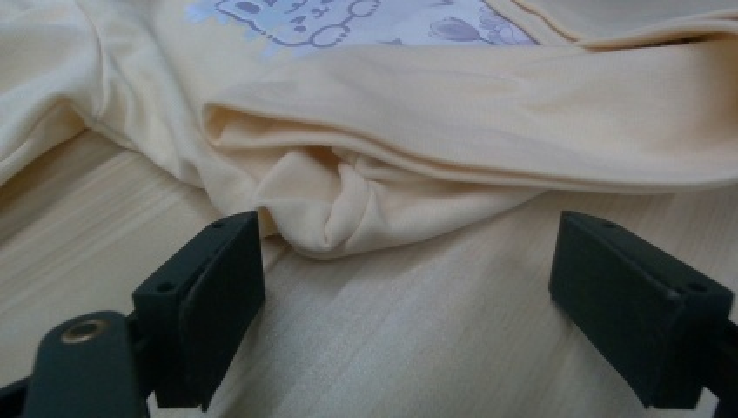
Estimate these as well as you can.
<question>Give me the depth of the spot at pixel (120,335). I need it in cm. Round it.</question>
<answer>Looks like 6 cm.</answer>
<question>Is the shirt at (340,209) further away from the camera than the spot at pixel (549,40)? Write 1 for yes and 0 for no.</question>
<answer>0</answer>
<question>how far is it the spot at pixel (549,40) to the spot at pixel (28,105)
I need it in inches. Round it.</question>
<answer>That's roughly 8 in.</answer>
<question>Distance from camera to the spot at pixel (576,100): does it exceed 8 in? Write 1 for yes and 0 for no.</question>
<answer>0</answer>
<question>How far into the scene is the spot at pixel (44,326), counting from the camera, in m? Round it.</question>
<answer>Depth: 0.10 m.</answer>
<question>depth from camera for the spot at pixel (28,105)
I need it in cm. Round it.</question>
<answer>It's roughly 11 cm from the lens.</answer>
